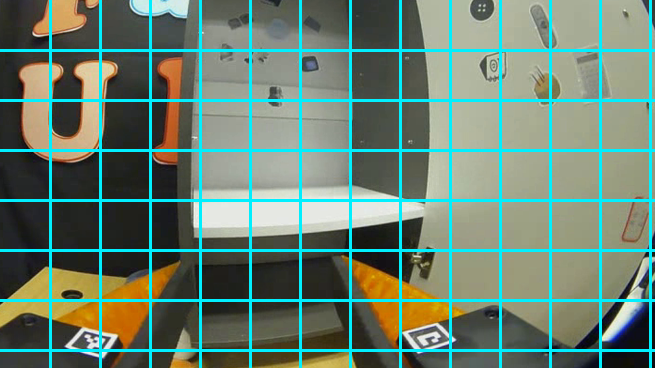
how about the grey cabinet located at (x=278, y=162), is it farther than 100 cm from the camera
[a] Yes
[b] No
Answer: [b]
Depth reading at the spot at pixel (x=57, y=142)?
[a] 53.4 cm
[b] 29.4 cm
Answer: [a]
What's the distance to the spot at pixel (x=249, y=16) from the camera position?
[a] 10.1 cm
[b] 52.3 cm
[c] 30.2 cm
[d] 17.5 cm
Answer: [b]
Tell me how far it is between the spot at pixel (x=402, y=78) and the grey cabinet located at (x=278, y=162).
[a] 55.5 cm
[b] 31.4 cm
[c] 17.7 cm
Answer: [b]
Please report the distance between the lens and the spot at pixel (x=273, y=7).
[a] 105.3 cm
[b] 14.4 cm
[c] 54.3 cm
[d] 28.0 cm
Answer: [c]
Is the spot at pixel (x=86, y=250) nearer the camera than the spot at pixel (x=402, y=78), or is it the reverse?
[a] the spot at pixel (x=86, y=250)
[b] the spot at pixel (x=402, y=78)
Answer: [b]
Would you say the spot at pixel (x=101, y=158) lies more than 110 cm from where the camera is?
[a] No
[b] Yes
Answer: [a]
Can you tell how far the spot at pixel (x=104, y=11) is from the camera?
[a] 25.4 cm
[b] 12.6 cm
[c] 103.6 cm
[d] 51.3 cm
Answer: [d]
